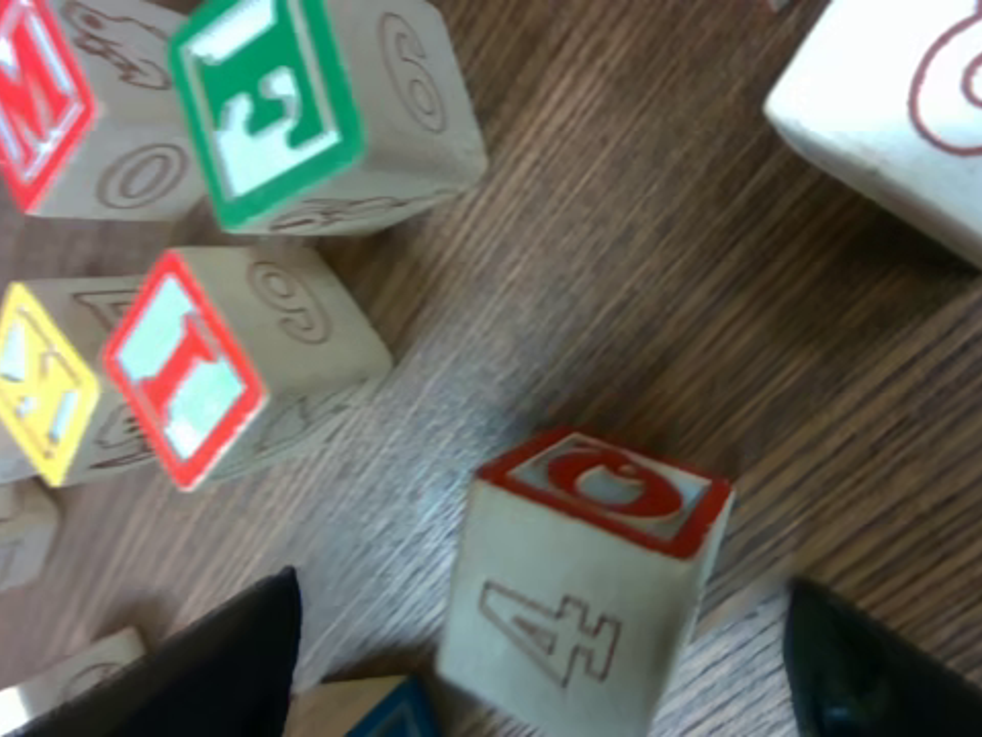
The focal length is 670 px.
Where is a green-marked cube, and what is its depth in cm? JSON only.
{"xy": [318, 80], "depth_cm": 8.7}
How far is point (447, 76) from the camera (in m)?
0.105
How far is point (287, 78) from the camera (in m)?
0.089
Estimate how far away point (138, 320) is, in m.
0.111
